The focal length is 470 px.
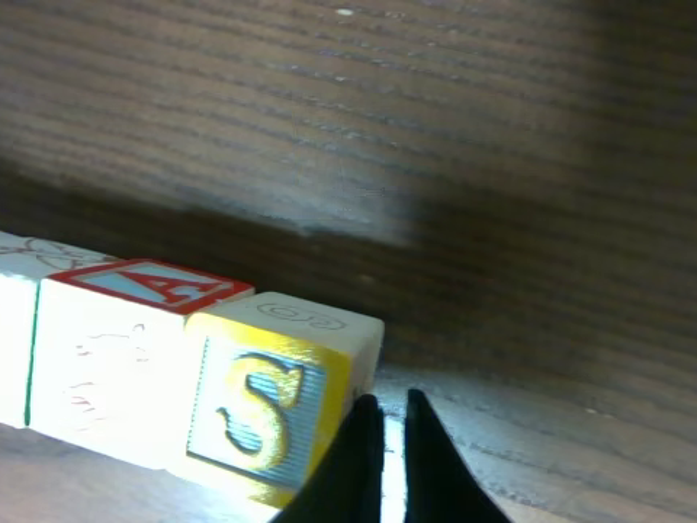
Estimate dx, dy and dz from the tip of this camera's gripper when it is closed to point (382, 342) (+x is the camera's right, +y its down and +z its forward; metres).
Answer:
(0.002, -0.016, 0.015)

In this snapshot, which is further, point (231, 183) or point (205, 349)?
point (231, 183)

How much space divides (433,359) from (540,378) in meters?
0.024

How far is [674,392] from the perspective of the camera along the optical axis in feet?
0.322

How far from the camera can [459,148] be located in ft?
0.328

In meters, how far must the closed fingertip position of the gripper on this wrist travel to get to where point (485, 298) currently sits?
0.037

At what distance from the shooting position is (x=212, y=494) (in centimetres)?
12.5

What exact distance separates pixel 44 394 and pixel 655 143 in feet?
0.425

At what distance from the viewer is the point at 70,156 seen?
0.119 metres

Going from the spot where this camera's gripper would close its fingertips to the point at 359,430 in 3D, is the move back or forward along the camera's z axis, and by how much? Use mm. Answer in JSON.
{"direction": "back", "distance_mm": 19}

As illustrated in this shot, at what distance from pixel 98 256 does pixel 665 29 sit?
0.432ft

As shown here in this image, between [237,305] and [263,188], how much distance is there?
31mm

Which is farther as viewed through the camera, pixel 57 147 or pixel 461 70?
pixel 57 147

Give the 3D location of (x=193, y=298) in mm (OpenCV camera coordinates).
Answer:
(-30, 7, 93)

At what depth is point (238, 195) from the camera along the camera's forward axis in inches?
4.39

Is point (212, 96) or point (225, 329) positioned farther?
point (212, 96)

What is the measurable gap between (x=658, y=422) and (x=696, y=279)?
3.3 centimetres

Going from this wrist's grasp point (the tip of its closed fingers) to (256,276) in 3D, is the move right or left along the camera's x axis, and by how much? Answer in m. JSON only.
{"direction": "left", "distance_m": 0.028}

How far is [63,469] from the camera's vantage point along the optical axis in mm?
134

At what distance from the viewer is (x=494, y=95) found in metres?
0.097

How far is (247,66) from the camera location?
0.349 feet

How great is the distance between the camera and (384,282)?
0.353ft

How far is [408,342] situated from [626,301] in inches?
1.90

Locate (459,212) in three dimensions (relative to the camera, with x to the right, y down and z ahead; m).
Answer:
(0.024, -0.011, 0.102)

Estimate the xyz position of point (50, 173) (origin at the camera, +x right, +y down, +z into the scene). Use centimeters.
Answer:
(-7.3, -2.2, 12.0)
